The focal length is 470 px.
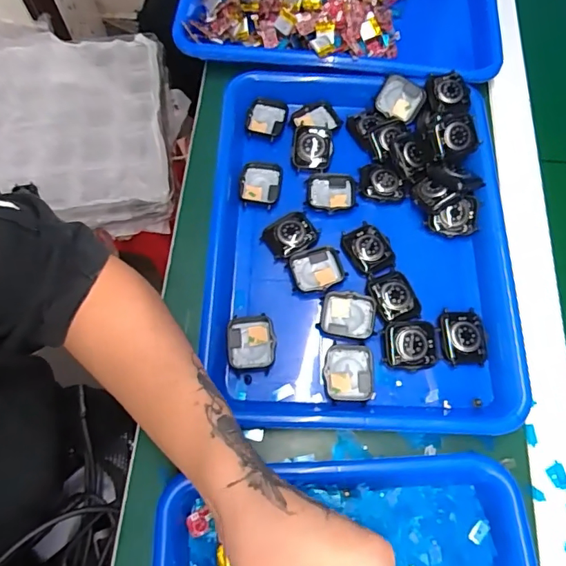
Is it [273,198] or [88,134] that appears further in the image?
[88,134]

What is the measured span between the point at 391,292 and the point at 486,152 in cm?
16.6

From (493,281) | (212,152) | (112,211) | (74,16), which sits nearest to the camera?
(493,281)

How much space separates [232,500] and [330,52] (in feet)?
1.341

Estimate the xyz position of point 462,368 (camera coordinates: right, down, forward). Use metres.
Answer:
(0.144, 0.069, 0.376)

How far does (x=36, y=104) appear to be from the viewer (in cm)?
75.2

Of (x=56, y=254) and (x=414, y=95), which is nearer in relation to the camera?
(x=56, y=254)

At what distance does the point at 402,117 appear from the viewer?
46.9 cm

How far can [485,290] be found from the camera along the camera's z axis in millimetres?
397

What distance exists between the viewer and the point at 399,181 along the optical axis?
432mm

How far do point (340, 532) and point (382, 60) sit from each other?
16.50 inches

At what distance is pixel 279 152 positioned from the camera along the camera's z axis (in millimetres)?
445

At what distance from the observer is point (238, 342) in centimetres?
38.0

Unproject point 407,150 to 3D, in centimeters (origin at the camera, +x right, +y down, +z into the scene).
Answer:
(11.4, -12.1, 42.7)

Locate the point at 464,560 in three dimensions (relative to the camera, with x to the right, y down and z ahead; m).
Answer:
(0.127, 0.193, 0.325)

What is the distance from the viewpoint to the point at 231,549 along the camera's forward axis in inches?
9.19

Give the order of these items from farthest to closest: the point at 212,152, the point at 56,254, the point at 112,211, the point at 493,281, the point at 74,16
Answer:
1. the point at 74,16
2. the point at 112,211
3. the point at 212,152
4. the point at 493,281
5. the point at 56,254

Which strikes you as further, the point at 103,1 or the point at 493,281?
the point at 103,1

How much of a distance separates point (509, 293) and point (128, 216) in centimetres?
55.6

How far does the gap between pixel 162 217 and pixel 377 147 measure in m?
0.418

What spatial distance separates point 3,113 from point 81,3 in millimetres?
685

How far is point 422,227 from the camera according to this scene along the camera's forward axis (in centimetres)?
42.3

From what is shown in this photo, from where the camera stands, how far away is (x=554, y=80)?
2.424 feet
